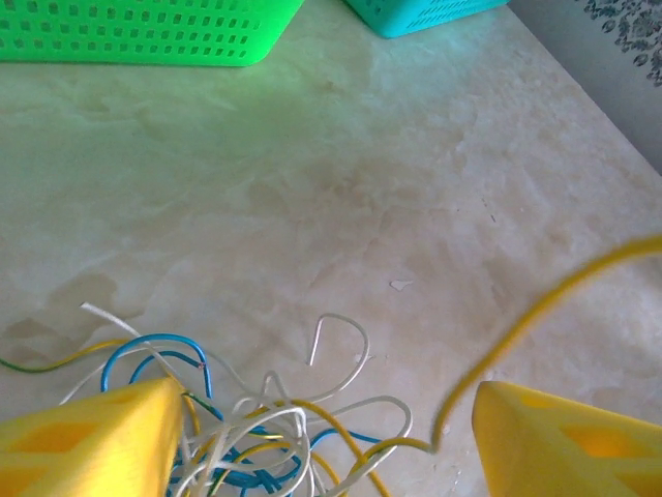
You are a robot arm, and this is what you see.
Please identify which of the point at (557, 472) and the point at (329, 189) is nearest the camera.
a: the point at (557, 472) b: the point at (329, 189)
a
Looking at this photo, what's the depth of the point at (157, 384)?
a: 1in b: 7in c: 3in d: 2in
c
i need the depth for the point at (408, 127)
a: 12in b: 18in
a
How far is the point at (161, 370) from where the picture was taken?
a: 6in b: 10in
a
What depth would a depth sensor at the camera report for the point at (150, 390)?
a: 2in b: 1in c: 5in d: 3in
d
